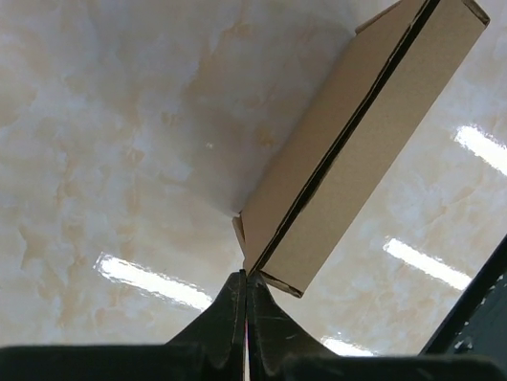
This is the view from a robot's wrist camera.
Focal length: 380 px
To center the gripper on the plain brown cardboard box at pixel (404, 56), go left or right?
right
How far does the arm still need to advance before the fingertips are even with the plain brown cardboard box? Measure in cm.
5.6 centimetres
